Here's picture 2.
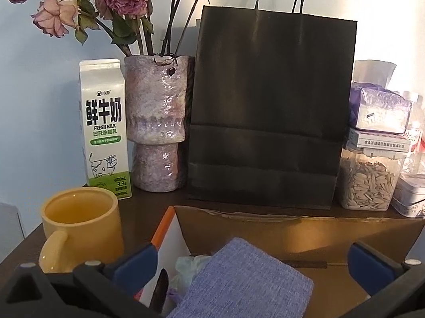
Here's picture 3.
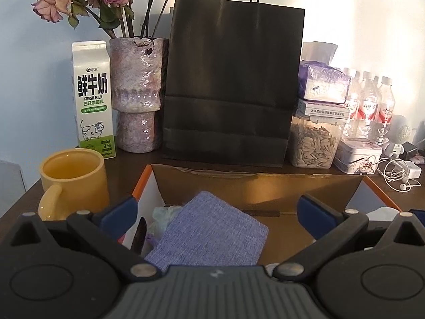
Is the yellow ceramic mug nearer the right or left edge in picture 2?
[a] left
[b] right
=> a
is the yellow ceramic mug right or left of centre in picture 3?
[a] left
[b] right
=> a
